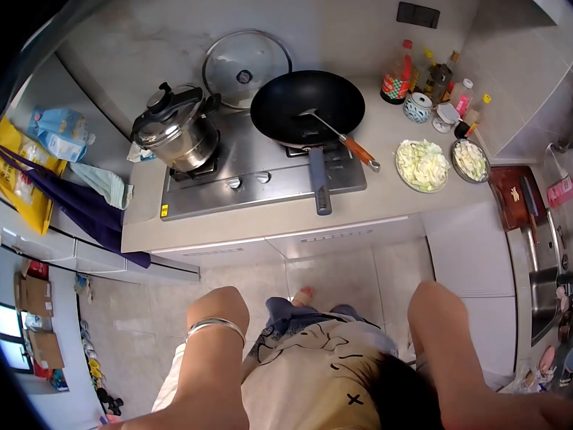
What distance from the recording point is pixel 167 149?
567mm

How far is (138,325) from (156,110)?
1932 millimetres

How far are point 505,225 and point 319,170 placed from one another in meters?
0.751

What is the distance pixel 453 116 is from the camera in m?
0.579

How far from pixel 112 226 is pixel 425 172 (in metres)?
1.149

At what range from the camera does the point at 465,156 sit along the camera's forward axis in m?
0.554

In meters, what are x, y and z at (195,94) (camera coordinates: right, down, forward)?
(-0.259, -0.329, 0.505)

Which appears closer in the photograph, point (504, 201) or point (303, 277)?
point (504, 201)

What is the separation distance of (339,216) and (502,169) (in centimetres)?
76.4

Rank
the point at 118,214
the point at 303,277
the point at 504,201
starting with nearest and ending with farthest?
the point at 504,201, the point at 118,214, the point at 303,277

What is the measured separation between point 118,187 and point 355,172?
0.934 m

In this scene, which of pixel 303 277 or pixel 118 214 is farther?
pixel 303 277

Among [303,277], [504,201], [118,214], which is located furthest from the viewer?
[303,277]

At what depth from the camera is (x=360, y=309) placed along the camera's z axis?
1.394 metres

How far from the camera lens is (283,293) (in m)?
1.422

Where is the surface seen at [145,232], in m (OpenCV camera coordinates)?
(-0.548, 0.063, 0.717)

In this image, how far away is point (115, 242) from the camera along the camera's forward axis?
685 millimetres

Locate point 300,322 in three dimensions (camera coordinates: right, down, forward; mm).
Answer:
(28, 246, 459)

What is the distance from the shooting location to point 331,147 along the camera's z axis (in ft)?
2.225

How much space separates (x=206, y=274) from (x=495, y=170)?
1.827 metres

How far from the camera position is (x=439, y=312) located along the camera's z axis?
0.167 m

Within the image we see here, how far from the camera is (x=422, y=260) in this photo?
1.358m
